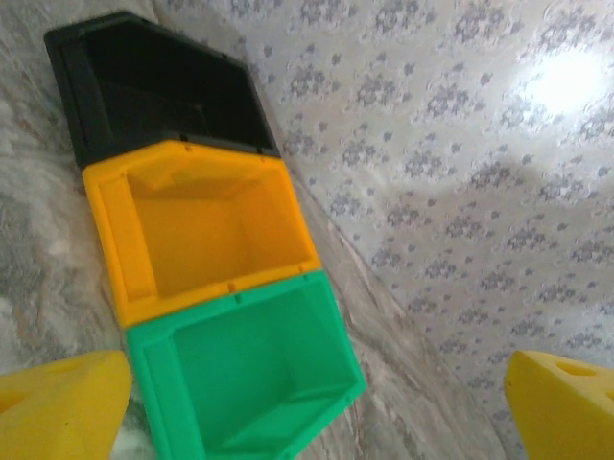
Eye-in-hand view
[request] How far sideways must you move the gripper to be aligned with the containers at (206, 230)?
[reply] Left: 110 mm.
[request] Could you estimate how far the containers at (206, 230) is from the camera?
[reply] 380 mm.
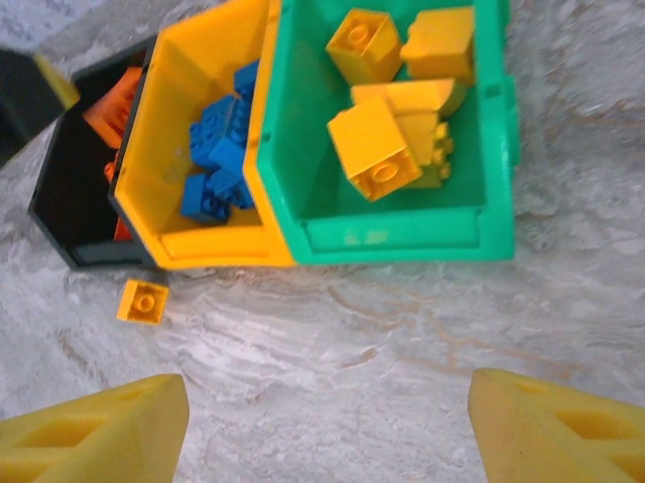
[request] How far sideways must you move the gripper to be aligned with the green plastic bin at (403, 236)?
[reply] Right: 40 mm.
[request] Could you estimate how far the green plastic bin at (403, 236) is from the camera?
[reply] 200 mm.
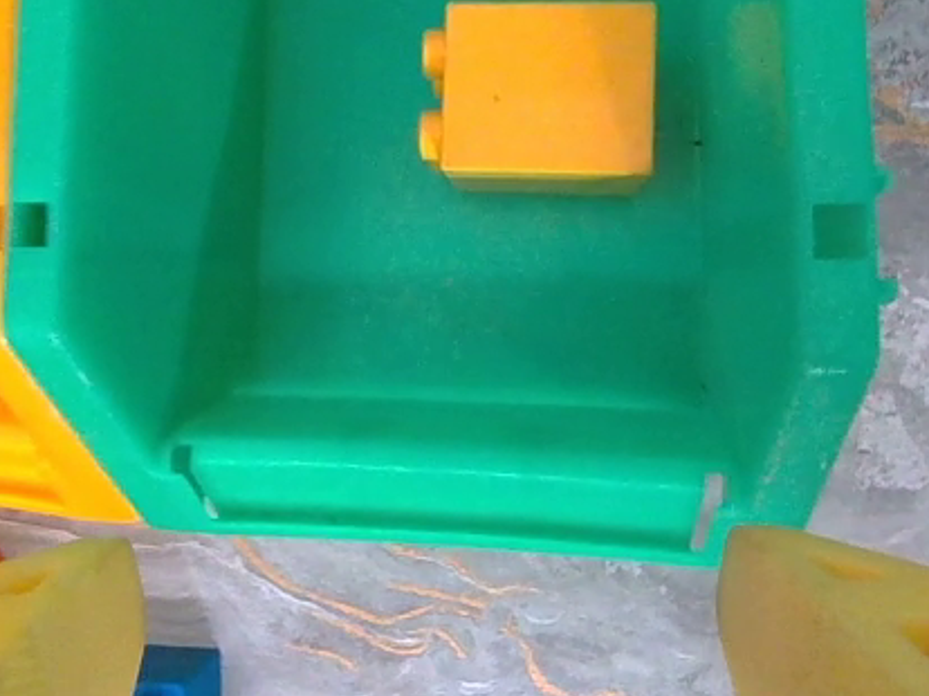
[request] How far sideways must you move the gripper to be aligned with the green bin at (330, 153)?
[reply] Left: 21 mm.
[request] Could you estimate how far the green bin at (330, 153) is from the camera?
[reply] 201 mm.
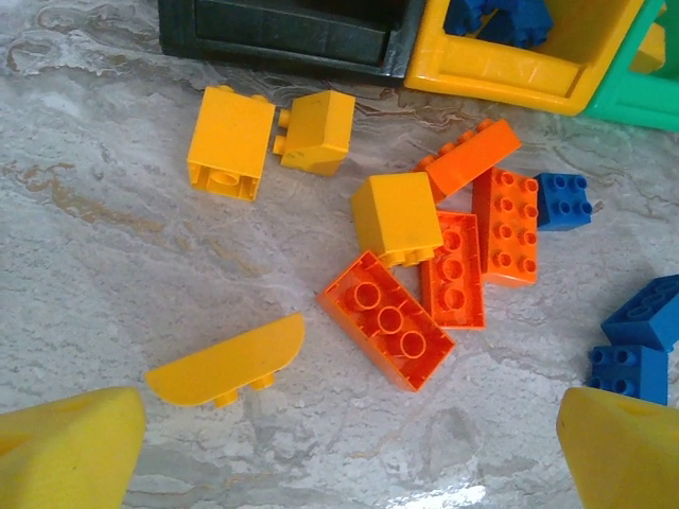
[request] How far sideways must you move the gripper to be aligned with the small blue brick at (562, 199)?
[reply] Right: 125 mm.
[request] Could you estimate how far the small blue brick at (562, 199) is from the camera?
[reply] 243 mm.
